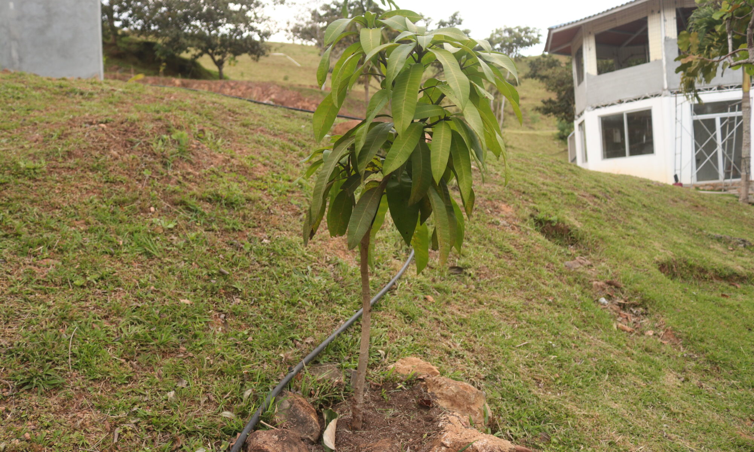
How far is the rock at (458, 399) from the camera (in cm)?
271.9
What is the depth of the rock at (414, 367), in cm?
307.4
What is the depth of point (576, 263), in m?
5.719
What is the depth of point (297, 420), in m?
2.510
